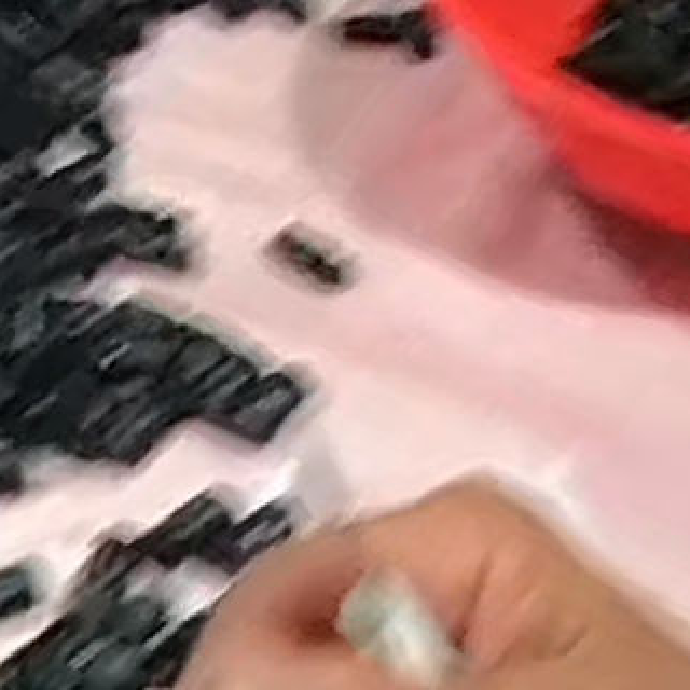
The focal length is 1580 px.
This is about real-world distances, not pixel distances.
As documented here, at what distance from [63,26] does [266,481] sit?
9.08 inches

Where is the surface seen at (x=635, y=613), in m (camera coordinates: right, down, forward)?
(0.052, 0.048, 0.282)

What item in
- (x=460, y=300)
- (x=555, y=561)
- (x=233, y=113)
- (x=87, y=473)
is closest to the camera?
(x=555, y=561)

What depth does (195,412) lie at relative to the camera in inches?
17.83

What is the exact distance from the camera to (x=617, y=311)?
0.491m

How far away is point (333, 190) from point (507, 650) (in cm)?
29.4

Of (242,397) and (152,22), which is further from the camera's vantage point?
(152,22)

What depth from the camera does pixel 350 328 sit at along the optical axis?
19.04 inches

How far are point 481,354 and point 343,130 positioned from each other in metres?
0.134

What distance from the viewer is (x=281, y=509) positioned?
431 mm

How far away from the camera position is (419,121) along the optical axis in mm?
569

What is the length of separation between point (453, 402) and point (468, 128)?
130 millimetres

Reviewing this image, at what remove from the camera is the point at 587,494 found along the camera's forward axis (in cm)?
44.2

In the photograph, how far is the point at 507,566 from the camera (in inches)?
10.90

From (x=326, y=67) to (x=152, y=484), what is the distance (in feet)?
0.721

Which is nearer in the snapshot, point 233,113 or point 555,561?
point 555,561

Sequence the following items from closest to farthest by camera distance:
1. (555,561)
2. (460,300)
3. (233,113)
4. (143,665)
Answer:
(555,561) < (143,665) < (460,300) < (233,113)

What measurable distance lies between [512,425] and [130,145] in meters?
0.182

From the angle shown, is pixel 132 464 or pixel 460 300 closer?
pixel 132 464

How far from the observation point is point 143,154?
1.804 feet

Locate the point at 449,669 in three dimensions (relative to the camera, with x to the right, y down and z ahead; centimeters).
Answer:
(1.7, 5.3, 25.9)

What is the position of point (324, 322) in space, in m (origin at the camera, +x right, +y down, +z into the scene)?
(-0.006, -0.007, 0.485)

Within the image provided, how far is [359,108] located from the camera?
1.909 ft
